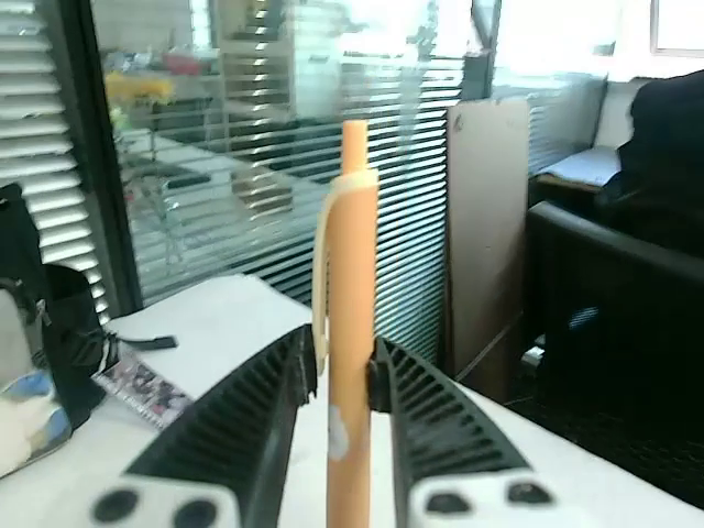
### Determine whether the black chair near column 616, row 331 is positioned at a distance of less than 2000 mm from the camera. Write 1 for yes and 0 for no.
1

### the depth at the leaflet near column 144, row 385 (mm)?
~531 mm

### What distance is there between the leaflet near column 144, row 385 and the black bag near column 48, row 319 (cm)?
~13 cm

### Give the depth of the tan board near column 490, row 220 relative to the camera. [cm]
~153 cm

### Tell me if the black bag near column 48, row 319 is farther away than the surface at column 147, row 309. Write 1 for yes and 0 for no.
0

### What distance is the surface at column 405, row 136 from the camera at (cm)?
~114 cm

